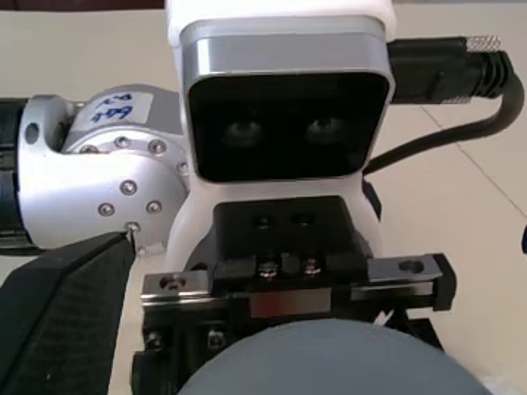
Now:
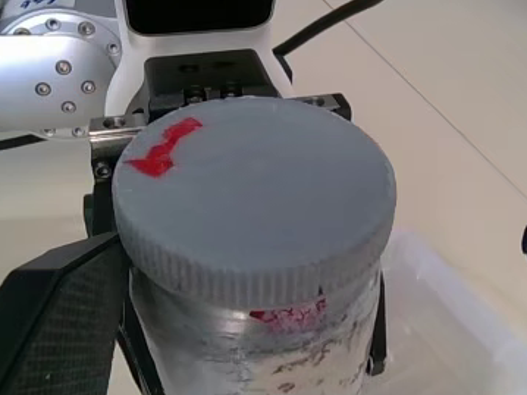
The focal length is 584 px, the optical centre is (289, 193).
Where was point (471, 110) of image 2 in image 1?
out of view
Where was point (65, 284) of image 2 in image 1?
on the gripper
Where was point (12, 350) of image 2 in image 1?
on the gripper
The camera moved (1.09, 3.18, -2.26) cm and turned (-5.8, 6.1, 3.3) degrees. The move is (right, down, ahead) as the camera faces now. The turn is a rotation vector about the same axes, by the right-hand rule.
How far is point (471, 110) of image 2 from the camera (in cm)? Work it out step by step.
Same point in image 1: out of view, so can't triangulate
Depth by eye ~ 46.6 cm
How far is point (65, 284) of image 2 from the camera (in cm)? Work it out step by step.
Same point in image 1: it moves with the camera, so can't triangulate
Depth by eye ~ 7.5 cm
